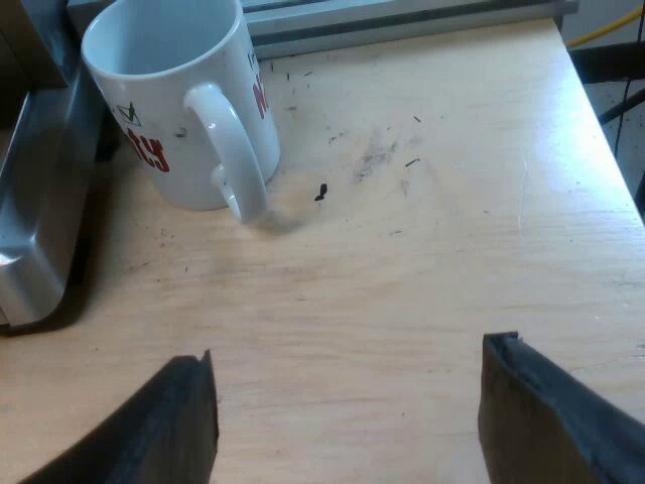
The spot at (x=318, y=82) and the white mug at (x=171, y=100): distance, in cm? A rough figure will do. Number only.
Answer:
15
The spot at (x=444, y=305) and the spot at (x=258, y=380): distance, in cm? A rough figure will do. Number only.
Answer:
10
The spot at (x=487, y=162) and the spot at (x=264, y=414): distance, in cm? A rough figure will do. Number only.
Answer:
19
